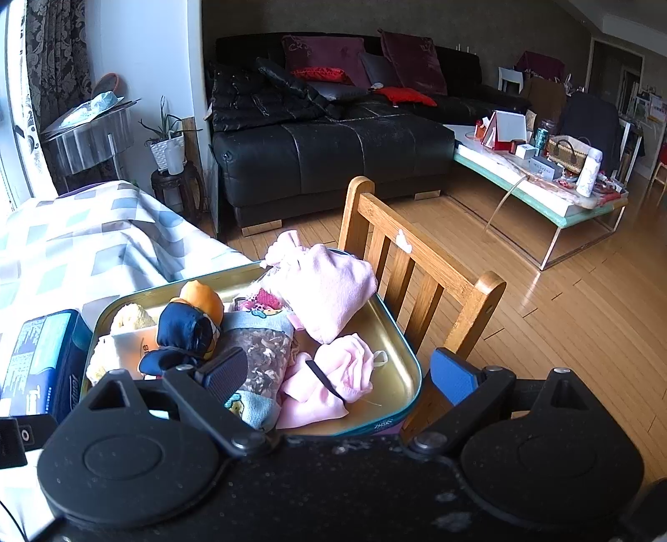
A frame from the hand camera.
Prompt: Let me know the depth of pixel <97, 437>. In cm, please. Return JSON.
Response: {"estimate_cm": 4.4}

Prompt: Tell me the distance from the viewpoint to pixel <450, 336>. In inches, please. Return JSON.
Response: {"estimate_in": 11.1}

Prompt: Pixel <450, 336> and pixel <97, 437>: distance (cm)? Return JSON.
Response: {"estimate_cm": 28.6}

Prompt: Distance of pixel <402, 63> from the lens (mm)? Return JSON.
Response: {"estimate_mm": 1994}

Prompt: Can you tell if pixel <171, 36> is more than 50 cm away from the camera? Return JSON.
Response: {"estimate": true}

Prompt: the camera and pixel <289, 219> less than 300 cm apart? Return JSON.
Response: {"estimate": true}

